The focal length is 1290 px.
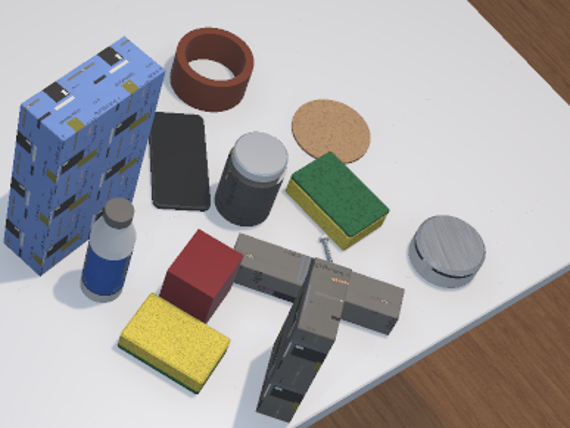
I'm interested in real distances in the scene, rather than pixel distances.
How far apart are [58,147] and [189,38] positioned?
1.341ft

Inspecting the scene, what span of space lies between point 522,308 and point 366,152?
121.2 centimetres

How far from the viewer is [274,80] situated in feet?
5.39

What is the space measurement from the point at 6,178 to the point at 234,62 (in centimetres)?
33.7

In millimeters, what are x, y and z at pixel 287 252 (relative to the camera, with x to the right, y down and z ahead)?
(3, 43, 1445)

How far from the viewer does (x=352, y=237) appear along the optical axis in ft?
4.90

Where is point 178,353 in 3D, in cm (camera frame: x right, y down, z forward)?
(-11.1, 14.6, 134.7)

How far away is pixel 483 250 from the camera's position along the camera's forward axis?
4.983ft

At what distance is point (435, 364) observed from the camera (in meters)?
2.59

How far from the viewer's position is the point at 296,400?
1.32 m

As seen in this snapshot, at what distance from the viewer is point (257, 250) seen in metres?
1.44

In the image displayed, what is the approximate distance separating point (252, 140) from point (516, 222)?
370 millimetres

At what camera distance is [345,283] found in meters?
1.26

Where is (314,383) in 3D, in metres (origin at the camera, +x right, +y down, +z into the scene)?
(0.032, 0.183, 1.399)

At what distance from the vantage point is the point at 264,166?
1424 mm

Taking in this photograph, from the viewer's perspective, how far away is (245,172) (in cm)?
142.1
